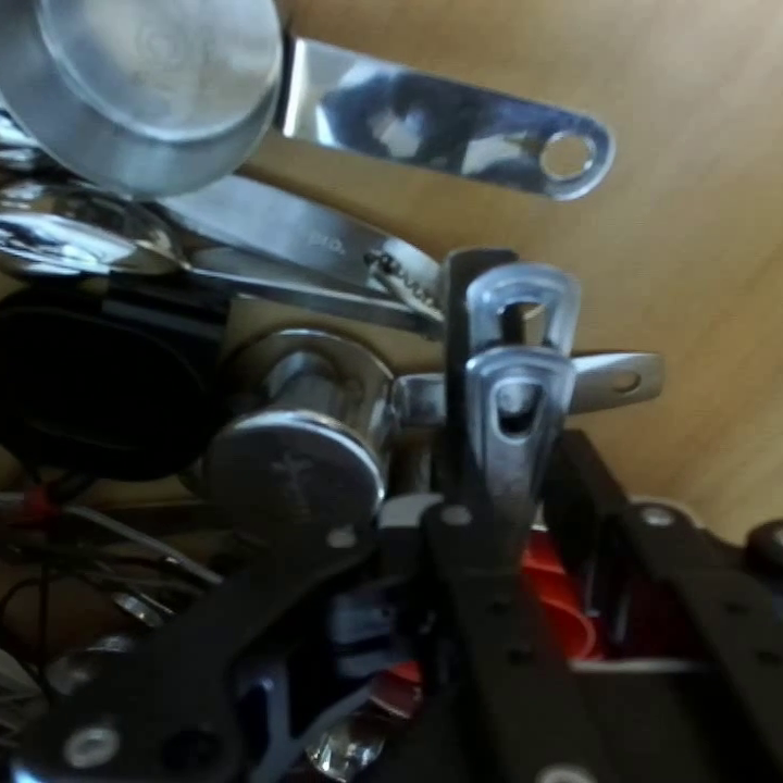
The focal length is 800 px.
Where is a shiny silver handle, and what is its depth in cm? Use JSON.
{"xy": [367, 107], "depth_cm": 14.6}
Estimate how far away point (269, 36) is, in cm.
15.7
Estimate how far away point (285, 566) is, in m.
0.11
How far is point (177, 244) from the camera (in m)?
0.18
